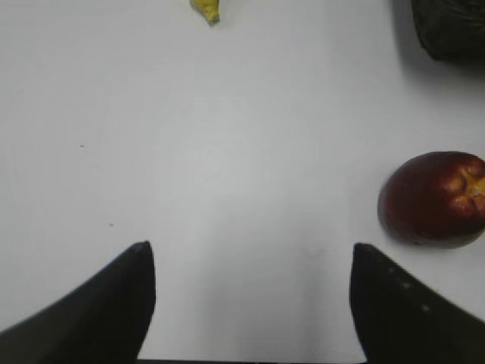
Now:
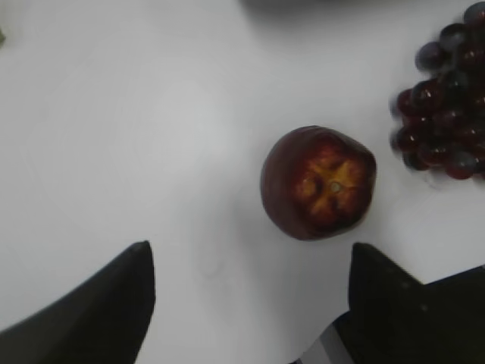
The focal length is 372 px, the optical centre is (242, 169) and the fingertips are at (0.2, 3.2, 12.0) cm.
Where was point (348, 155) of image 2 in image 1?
out of view
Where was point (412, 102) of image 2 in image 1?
out of view
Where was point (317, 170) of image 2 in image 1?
[464, 174]
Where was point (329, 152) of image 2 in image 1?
[475, 164]
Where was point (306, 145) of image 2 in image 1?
[453, 156]
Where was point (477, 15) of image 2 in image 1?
out of view
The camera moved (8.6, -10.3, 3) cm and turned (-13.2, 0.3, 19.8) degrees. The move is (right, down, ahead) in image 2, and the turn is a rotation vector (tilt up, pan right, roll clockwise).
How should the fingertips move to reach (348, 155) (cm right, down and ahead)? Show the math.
Match in image 1: out of view, so can't triangulate
Depth by eye ≈ 20.6 cm
Right of the camera = (x - centre x) * depth / focal length = (348 - 242) * 20.6 / 372 = 5.9 cm
Down from the camera = (y - centre y) * depth / focal length = (155 - 169) * 20.6 / 372 = -0.8 cm
From the fingertips = (right, down, depth) - fingertips = (5.9, -0.8, 20.6) - (0.2, 3.2, 12.0) = (5.7, -4.0, 8.6) cm
Between the fingers? no
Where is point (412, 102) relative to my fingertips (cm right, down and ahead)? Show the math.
Match in image 1: out of view, so can't triangulate
Depth by eye ≈ 24.4 cm
Right of the camera ≈ 11.0 cm
Down from the camera ≈ -4.3 cm
From the fingertips = (right, down, depth) - fingertips = (11.0, -4.3, 24.4) - (0.2, 3.2, 12.0) = (10.8, -7.5, 12.4) cm
Between the fingers? no
